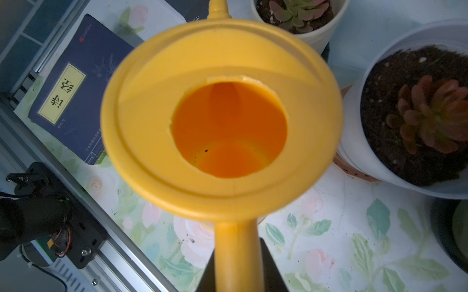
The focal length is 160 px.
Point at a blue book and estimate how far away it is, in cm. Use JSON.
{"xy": [65, 108], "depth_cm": 26.4}
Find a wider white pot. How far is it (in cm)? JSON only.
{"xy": [363, 157], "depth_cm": 14.8}
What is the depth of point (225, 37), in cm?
6.7
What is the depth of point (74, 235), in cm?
28.2
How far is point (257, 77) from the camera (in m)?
0.06
